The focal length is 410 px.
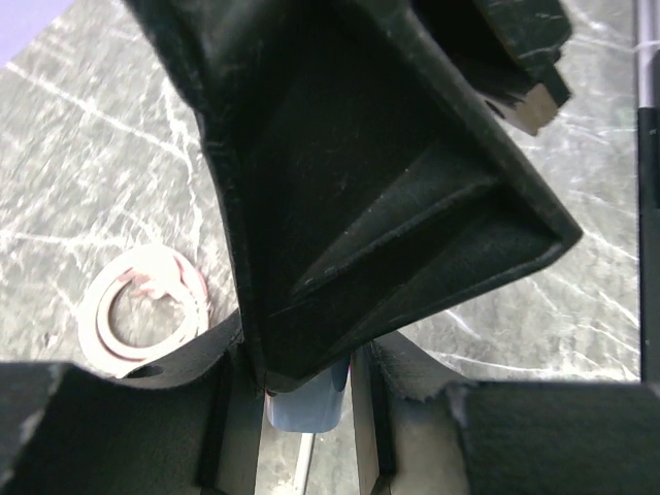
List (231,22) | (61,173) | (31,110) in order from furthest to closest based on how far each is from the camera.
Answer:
(31,110) → (61,173) → (231,22)

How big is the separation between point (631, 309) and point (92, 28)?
66.4cm

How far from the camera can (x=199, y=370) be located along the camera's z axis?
75 millimetres

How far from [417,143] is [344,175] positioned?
0.043ft

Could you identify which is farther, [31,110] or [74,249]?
[31,110]

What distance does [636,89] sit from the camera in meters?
0.393

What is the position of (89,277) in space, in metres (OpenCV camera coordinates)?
(-0.201, 0.023, 0.336)

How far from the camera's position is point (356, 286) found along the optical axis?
0.269ft

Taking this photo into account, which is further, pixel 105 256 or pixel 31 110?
pixel 31 110

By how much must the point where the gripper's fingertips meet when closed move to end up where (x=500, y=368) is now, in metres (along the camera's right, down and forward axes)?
(0.124, 0.064, 0.126)

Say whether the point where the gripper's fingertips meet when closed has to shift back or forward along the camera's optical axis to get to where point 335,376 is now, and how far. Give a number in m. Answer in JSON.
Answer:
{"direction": "back", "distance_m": 0.030}

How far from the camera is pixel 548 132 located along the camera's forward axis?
375 millimetres

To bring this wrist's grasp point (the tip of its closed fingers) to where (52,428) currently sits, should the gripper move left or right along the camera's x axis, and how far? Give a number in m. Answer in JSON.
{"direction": "left", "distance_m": 0.017}

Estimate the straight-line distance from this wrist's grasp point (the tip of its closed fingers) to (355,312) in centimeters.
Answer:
6.4

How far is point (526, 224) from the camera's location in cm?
7.4

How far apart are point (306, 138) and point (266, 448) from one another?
250 mm

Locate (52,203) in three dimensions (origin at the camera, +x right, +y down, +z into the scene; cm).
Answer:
(-26.3, -4.4, 37.9)

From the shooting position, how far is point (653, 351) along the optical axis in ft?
0.890

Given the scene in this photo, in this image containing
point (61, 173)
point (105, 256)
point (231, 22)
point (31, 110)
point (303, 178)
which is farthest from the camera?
point (31, 110)

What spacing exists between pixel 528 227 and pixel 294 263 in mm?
44

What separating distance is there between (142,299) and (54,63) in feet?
1.200

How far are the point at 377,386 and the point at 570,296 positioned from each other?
285 mm

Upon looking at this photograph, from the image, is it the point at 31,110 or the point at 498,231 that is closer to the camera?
the point at 498,231

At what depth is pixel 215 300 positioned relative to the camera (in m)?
0.317

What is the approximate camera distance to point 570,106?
1.275 ft

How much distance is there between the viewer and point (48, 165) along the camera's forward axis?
404 mm

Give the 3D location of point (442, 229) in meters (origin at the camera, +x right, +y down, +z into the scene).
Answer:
(0.022, -0.004, 0.077)
